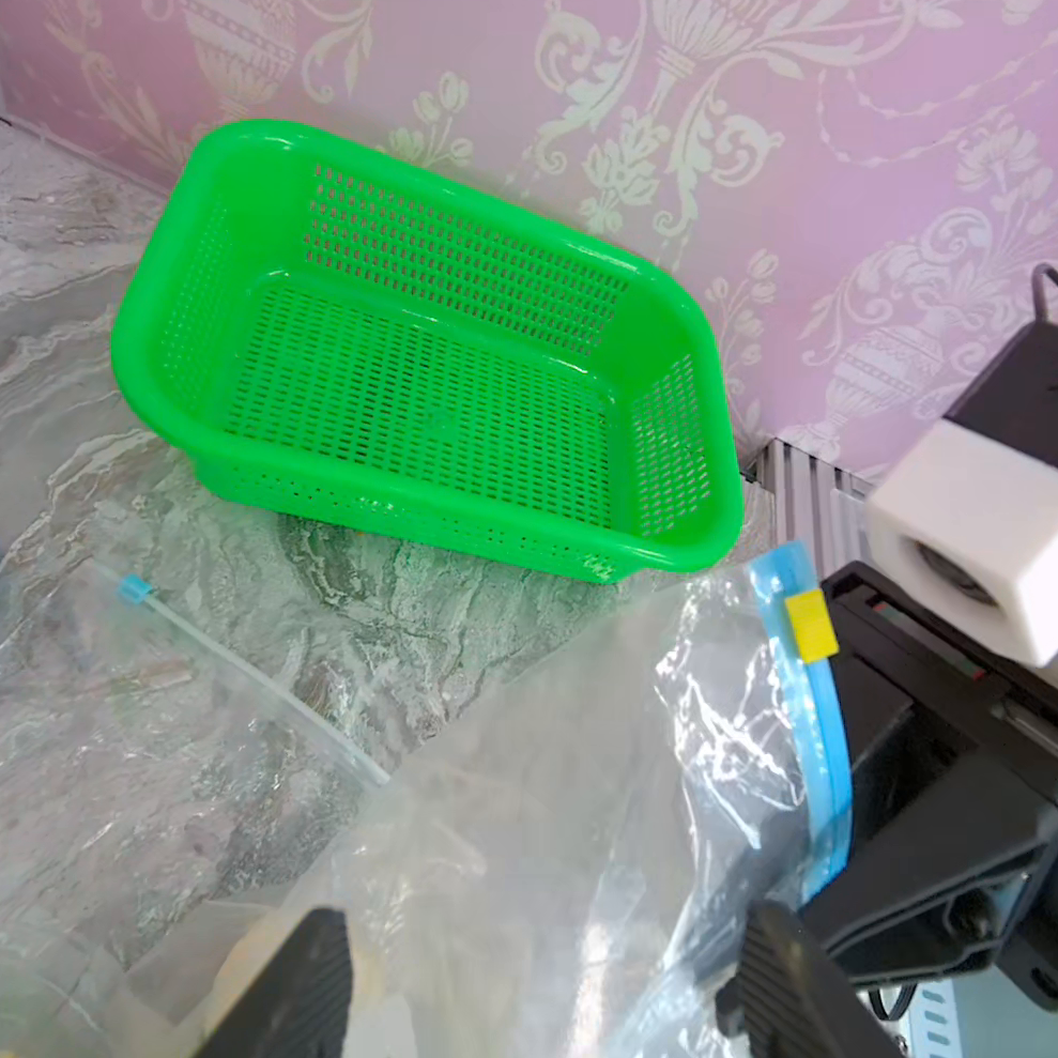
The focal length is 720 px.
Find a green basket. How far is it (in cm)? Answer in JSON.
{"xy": [410, 364], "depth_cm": 54.9}
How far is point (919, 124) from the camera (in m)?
0.479
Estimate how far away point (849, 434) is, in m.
0.680
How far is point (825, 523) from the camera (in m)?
0.664
